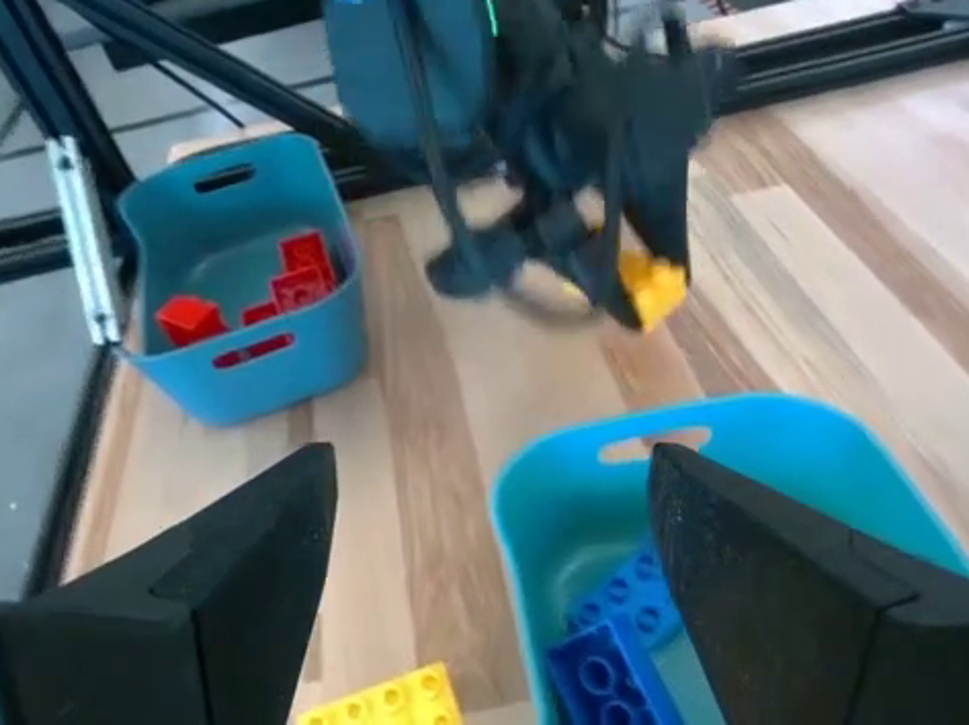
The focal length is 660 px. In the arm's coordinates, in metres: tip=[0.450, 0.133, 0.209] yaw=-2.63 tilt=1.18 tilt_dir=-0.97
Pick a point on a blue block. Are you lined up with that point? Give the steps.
Blue block: pixel (632, 594)
Going straight down, the gripper lands: below the picture
Error right in the picture ~ 0.032 m
Error up in the picture ~ 0.066 m
Picture right, in the arm's axes = (cos(yaw), sin(yaw)) = (cos(-2.63), sin(-2.63)) = (-0.872, -0.490)
Picture up, in the arm's axes = (-sin(yaw), cos(yaw)) = (0.490, -0.872)
Move = error right * picture right + error up * picture up = 0.032 * (-0.872, -0.490) + 0.066 * (0.490, -0.872) = (0.004, -0.073) m
Target = tip + move = (0.450, 0.133) + (0.004, -0.073) = (0.454, 0.060) m
Distance to move = sqrt(0.004**2 + (-0.073)**2) = 0.073 m
Lined up (within 0.02 m)? 0.073 >= 0.02, so no
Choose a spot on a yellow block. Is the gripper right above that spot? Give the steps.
Yellow block: pixel (416, 693)
Going straight down, the gripper lands: below the picture
Error right in the picture ~ -0.059 m
Error up in the picture ~ 0.034 m
Picture right, in the arm's axes = (cos(yaw), sin(yaw)) = (cos(-2.63), sin(-2.63)) = (-0.872, -0.490)
Picture up, in the arm's axes = (-sin(yaw), cos(yaw)) = (0.490, -0.872)
Move = error right * picture right + error up * picture up = -0.059 * (-0.872, -0.490) + 0.034 * (0.490, -0.872) = (0.068, -0.001) m
Target = tip + move = (0.450, 0.133) + (0.068, -0.001) = (0.518, 0.132) m
Distance to move = sqrt(0.068**2 + (-0.001)**2) = 0.068 m
Lined up (within 0.02 m)? 0.068 >= 0.02, so no
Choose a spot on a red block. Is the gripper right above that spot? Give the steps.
Red block: pixel (189, 316)
Going straight down, the gripper lands: below the picture
Error right in the picture ~ -0.187 m
Error up in the picture ~ 0.236 m
Picture right, in the arm's axes = (cos(yaw), sin(yaw)) = (cos(-2.63), sin(-2.63)) = (-0.872, -0.490)
Picture up, in the arm's axes = (-sin(yaw), cos(yaw)) = (0.490, -0.872)
Move = error right * picture right + error up * picture up = -0.187 * (-0.872, -0.490) + 0.236 * (0.490, -0.872) = (0.279, -0.114) m
Target = tip + move = (0.450, 0.133) + (0.279, -0.114) = (0.729, 0.019) m
Distance to move = sqrt(0.279**2 + (-0.114)**2) = 0.301 m
Lined up (within 0.02 m)? 0.301 >= 0.02, so no
